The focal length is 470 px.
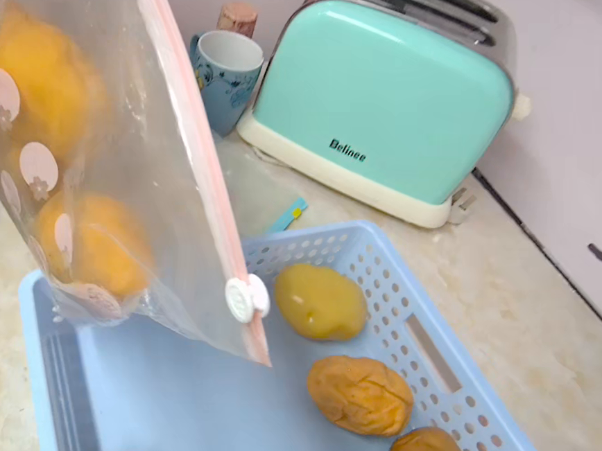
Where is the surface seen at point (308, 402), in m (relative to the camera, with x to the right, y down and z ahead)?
(0.004, 0.148, 0.430)

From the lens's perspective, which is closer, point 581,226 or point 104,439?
point 104,439

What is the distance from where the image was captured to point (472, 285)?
61.9 centimetres

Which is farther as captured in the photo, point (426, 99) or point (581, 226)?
point (581, 226)

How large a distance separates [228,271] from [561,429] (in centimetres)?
48.4

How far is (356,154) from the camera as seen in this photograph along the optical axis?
0.600 meters

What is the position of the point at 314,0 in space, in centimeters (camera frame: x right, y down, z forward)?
(0.5, -22.0, 54.0)

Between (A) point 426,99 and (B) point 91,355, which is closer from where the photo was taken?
(B) point 91,355

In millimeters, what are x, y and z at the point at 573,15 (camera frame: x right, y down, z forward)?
(305, -230, 708)

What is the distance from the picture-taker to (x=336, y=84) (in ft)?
1.840

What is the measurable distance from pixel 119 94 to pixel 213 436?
295 mm

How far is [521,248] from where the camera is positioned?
69.7cm

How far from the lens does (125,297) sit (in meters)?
0.209

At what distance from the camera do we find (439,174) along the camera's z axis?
59.5 cm

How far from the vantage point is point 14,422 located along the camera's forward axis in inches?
12.28

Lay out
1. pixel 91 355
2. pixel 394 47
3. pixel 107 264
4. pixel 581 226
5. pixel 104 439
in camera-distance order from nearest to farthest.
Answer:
1. pixel 107 264
2. pixel 104 439
3. pixel 91 355
4. pixel 394 47
5. pixel 581 226

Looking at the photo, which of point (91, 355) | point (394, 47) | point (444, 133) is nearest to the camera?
point (91, 355)

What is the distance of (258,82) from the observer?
603 millimetres

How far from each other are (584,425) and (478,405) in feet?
0.625

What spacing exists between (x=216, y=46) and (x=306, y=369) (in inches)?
14.80

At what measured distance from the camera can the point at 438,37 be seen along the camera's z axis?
0.530m

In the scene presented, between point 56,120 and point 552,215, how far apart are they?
685mm

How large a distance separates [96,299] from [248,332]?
0.328 ft
